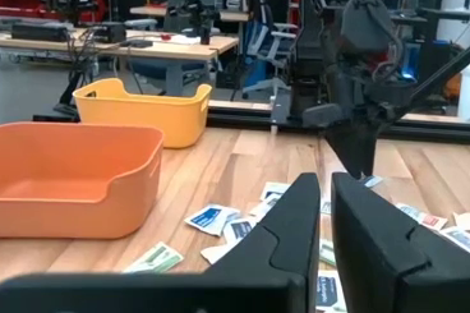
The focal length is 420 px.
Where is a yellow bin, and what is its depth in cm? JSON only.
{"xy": [111, 106], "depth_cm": 62.6}
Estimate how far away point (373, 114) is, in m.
0.57
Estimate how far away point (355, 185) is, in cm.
9.5
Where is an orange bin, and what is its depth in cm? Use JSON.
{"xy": [40, 180], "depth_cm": 50.9}
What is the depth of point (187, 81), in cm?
253.1
